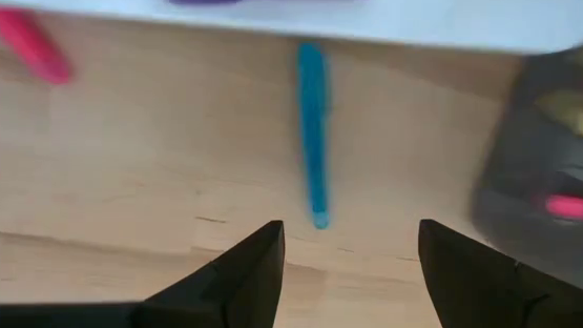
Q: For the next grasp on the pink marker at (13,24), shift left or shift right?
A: Left, as far as I can tell.
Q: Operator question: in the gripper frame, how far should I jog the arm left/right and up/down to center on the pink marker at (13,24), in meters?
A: It's 0.13m left and 0.07m up in the gripper's frame.
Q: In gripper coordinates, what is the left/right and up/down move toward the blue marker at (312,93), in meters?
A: Go 0.02m left and 0.04m up.
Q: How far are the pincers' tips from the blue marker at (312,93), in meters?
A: About 0.08m from the blue marker at (312,93).
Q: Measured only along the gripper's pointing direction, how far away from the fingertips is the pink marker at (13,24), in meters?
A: Around 0.04m forward.
